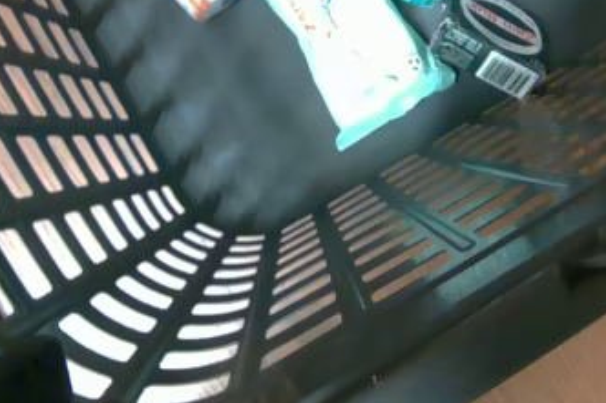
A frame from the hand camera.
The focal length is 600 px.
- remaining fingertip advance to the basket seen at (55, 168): 14.3 cm
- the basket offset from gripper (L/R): left by 11.9 cm
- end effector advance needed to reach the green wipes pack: 26.2 cm
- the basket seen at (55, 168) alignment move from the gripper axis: left by 11.9 cm; down by 3.5 cm
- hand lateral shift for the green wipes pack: right by 1.4 cm
